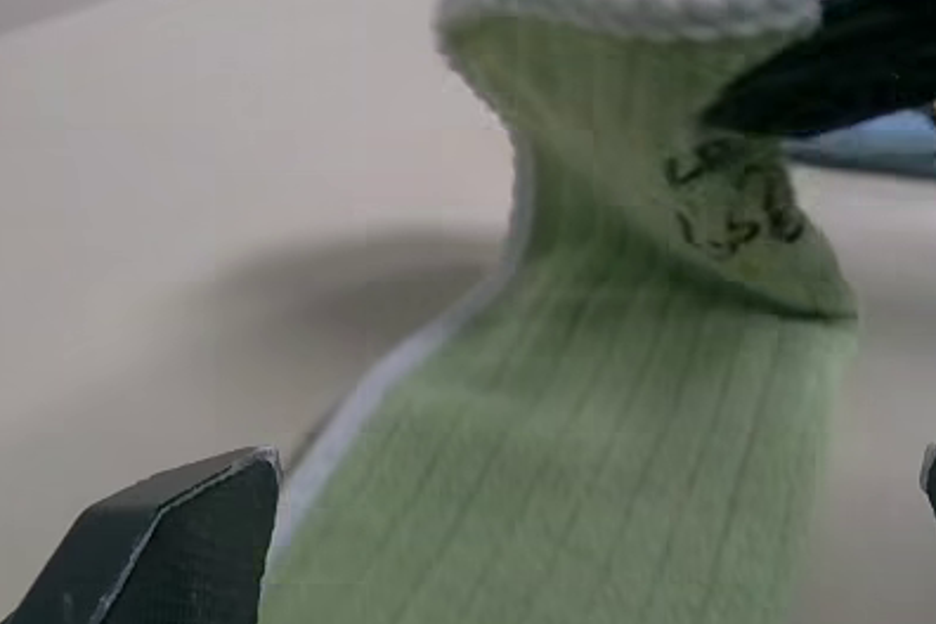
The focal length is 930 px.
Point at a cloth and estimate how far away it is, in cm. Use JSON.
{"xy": [566, 606], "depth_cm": 20.5}
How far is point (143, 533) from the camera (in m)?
0.07
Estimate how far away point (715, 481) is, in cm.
24.3
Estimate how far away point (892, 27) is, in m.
0.23
